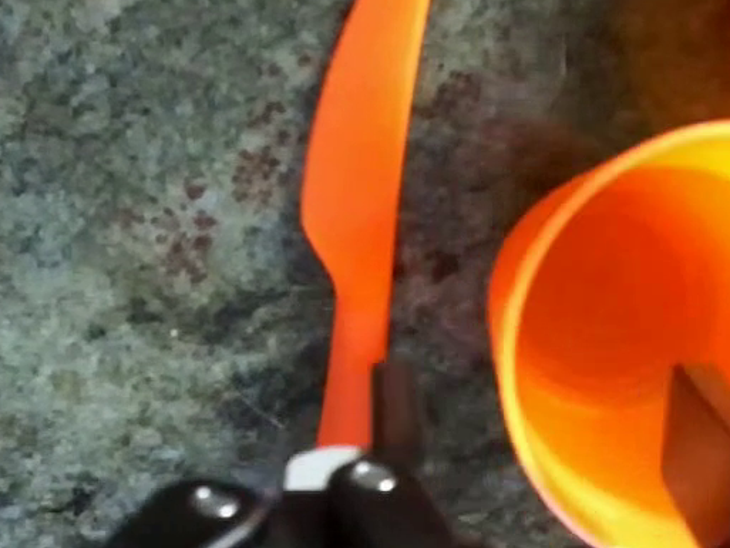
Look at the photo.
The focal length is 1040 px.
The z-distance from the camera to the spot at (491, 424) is 25.9 cm.
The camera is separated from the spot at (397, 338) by 25.3 cm.
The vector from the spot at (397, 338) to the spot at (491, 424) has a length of 3.3 cm.
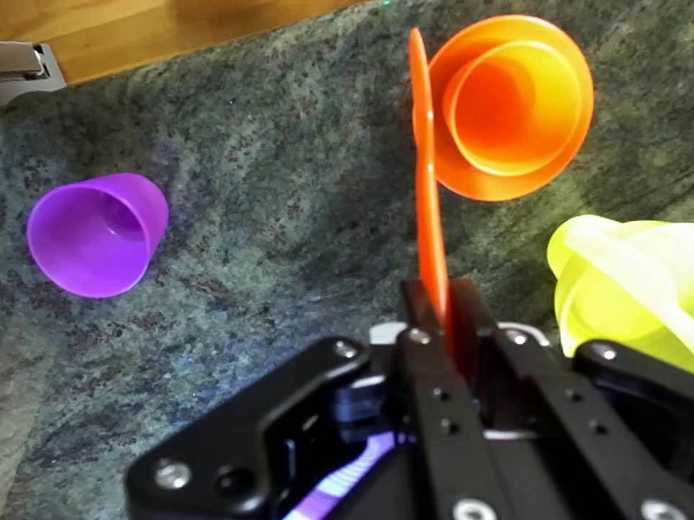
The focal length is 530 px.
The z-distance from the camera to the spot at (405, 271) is 44.6 cm.
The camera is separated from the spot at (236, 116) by 39.5 cm.
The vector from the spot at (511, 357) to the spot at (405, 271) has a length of 32.7 cm.
